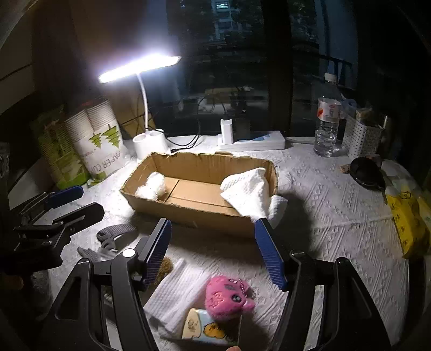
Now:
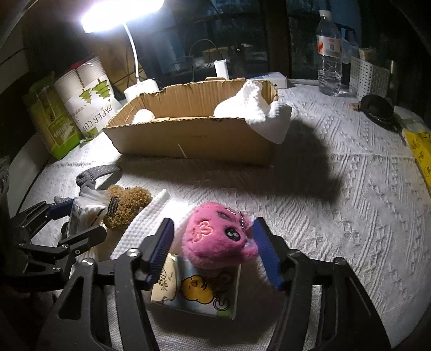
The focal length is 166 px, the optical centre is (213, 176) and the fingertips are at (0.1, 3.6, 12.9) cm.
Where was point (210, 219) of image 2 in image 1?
[221, 290]
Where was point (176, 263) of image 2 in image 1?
[200, 315]
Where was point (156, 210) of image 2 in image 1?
[178, 274]
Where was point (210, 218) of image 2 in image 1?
[221, 290]
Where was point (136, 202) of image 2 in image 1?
[162, 269]
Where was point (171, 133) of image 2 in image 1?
[187, 214]
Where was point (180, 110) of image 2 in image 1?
[189, 175]
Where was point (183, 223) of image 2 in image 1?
[202, 288]
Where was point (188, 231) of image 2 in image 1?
[208, 299]
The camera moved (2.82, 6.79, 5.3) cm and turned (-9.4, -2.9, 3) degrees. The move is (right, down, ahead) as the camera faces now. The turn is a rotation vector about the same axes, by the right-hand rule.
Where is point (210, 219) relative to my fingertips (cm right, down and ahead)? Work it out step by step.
In image 1: (221, 290)
Lens distortion: too large to triangulate
Estimated depth: about 11.3 cm
Right of the camera = (x - centre x) * depth / focal length = (210 - 213) * 11.3 / 166 = -0.2 cm
Down from the camera = (y - centre y) * depth / focal length = (219 - 176) * 11.3 / 166 = 2.9 cm
From the fingertips = (right, down, depth) - fingertips = (-0.2, 2.9, 11.3) - (0.1, 3.6, 12.9) = (-0.3, -0.7, -1.6) cm
Between the fingers? maybe
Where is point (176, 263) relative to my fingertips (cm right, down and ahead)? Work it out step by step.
In image 1: (200, 315)
Lens distortion: large, but it mostly cancels out here
With the camera's turn undone = (200, 315) rotated by (9.4, 2.9, -3) degrees = (215, 274)
Parallax in x = 215 - 176 = 39 px
Pixels from centre = 215 - 213 = 2 px
Depth = (focal length * move right - pixels from centre * move ahead) / parallax = (166 * 2.82 - 2 * 5.3) / 39 = (468.12 - 10.6) / 39 = 457.52 / 39 = 11.7 cm
Right of the camera: about -2.9 cm
Down from the camera: about 6.9 cm
From the fingertips = (right, down, depth) - fingertips = (-2.9, 6.9, 11.7) - (0.1, 3.6, 12.9) = (-3.0, 3.3, -1.2) cm
Between the fingers? no
